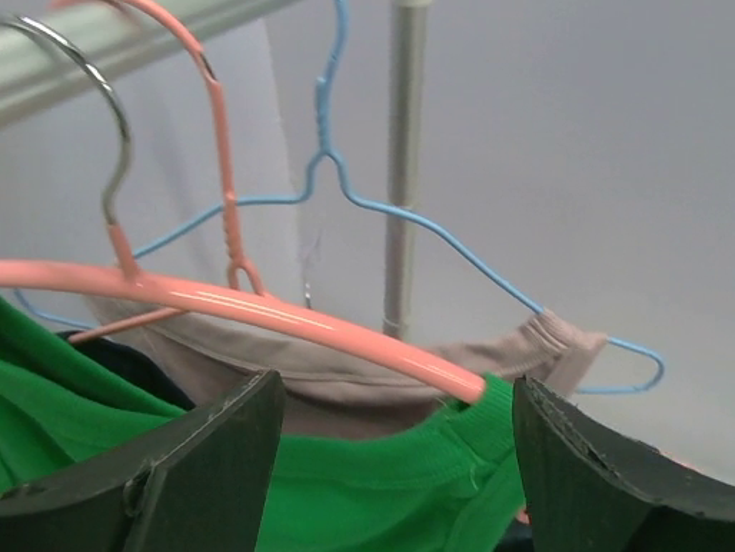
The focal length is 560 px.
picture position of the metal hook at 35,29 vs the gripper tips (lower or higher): higher
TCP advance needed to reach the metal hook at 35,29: 0.058 meters
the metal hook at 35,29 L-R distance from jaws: 0.089 meters left
